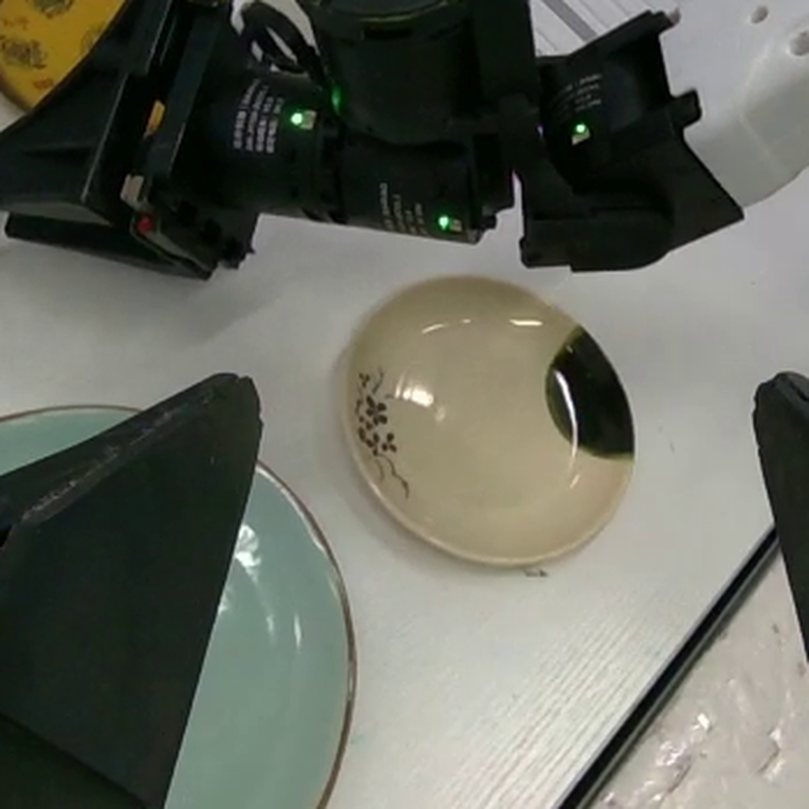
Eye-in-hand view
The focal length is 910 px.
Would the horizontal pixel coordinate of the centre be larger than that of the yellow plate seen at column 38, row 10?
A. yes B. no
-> A
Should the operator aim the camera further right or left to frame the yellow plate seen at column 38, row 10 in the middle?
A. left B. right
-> A
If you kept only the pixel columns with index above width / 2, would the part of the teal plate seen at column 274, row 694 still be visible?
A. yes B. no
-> B
